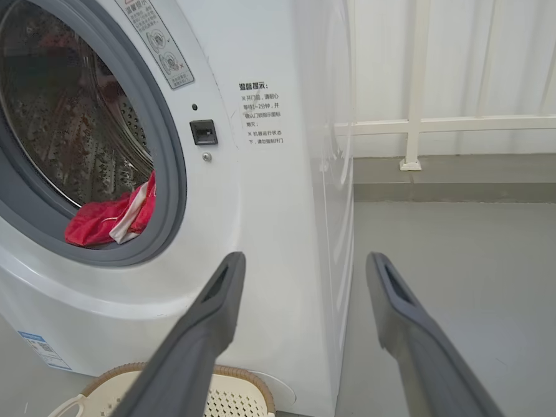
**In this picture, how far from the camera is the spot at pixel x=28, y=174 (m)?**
~0.477 m

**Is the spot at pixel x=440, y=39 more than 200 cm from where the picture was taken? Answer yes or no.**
No

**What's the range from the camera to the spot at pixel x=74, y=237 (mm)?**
~422 mm

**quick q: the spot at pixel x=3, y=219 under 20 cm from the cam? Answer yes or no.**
No

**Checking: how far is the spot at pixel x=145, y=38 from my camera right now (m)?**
~0.263 m

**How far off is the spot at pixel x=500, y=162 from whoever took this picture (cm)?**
~108.8 cm

